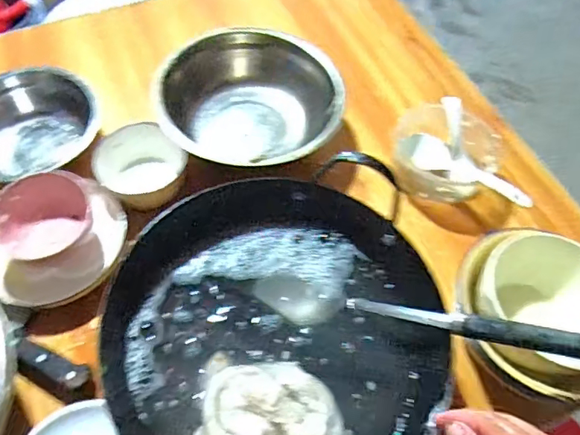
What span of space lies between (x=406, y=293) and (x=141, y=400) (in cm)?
30.1

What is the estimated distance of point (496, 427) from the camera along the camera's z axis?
0.382 m

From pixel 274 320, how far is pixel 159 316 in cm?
12.4

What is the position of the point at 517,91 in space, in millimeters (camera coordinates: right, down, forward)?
(925, -515, 2163)

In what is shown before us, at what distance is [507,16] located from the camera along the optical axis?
2.177 m

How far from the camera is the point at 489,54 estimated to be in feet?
7.247

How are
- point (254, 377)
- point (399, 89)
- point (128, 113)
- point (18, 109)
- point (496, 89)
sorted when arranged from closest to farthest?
point (254, 377), point (18, 109), point (128, 113), point (399, 89), point (496, 89)

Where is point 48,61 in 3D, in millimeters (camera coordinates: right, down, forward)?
(-419, -270, 868)

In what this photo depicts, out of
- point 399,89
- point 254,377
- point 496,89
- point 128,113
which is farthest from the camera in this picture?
point 496,89

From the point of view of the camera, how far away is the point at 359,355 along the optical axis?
21.69 inches

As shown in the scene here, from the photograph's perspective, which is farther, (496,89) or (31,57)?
(496,89)

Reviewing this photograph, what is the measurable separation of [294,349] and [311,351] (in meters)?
0.018

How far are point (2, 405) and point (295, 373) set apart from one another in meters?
0.281

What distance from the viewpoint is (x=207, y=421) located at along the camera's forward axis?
0.501 metres

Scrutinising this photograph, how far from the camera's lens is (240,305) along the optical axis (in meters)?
0.569

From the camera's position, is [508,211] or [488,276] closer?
[488,276]

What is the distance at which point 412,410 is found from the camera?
518mm

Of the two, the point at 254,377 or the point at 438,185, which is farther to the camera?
the point at 438,185

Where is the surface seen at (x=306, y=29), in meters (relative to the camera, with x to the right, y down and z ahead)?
(0.029, -0.336, 0.923)

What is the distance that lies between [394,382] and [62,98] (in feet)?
1.843

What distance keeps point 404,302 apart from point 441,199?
7.11 inches

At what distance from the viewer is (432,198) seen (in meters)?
0.689

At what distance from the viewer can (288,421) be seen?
0.500 metres
